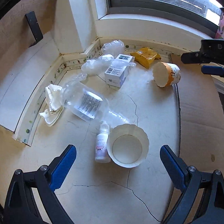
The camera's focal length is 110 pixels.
[request] how far is it the cracked white counter @ x=100, y=192 to the small white dropper bottle @ x=101, y=145
Use metres.
[reply] 0.082m
[request] how far is it the orange-and-white cake cup @ x=166, y=73 to the yellow packet @ x=145, y=56
Use metres.
[reply] 0.100m
[request] how far is it the white carton @ x=118, y=72 to the spot at pixel x=147, y=110
Use metres.
[reply] 0.094m
[request] how far is it the spot at pixel x=171, y=138 to the spot at pixel x=99, y=146
Use metres.
[reply] 0.124m
